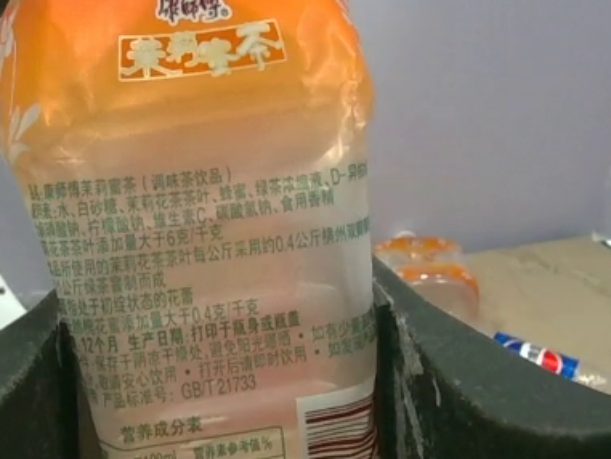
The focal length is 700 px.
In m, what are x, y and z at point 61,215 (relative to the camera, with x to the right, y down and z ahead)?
(-0.035, -0.002, 0.097)

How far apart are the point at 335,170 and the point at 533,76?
0.833 m

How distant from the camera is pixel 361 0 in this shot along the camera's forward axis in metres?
0.761

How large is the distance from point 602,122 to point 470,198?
19.9cm

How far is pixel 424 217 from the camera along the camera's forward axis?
0.892 metres

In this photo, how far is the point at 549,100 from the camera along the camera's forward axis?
89.3cm

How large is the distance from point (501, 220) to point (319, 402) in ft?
2.834

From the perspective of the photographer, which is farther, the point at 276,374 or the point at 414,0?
the point at 414,0

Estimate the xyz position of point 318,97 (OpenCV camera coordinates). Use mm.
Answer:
(2, -19, 100)

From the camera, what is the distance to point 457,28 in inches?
32.10

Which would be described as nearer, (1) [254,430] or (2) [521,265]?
(1) [254,430]

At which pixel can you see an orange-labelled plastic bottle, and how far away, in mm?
(190,138), 95 mm

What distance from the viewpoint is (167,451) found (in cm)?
10.6

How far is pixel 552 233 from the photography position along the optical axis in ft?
3.201

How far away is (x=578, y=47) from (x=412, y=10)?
230 mm

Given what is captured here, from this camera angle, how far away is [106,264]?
0.318 ft

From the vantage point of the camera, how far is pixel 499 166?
90.3 centimetres
